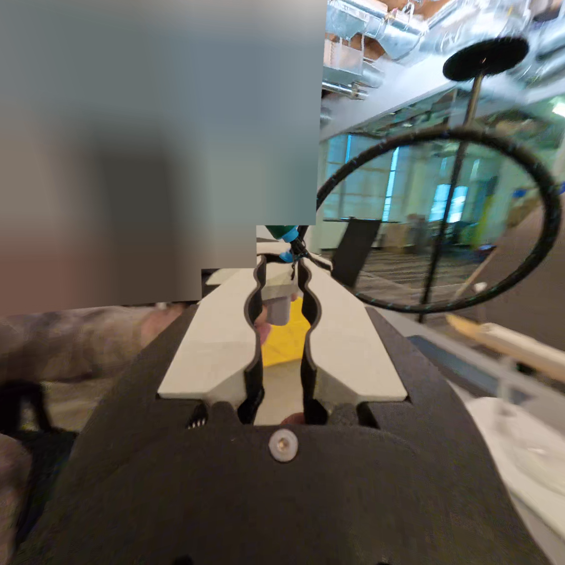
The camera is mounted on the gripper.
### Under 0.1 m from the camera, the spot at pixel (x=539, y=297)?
Nope

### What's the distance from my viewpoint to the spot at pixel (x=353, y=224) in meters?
Looking through the camera, the spot at pixel (x=353, y=224) is about 1.53 m away.

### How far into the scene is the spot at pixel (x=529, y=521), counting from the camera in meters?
In camera coordinates, the spot at pixel (x=529, y=521) has a depth of 0.27 m.

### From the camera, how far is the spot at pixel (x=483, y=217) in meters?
The z-distance from the camera to the spot at pixel (x=483, y=217) is 4.97 m.

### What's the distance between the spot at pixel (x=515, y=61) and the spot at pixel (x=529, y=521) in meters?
The spot at pixel (x=515, y=61) and the spot at pixel (x=529, y=521) sit about 2.18 m from each other.

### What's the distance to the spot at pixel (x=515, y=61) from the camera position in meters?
The camera is separated from the spot at pixel (x=515, y=61) by 1.37 m.

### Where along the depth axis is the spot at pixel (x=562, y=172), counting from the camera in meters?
The distance between the lens and the spot at pixel (x=562, y=172) is 2.83 m.

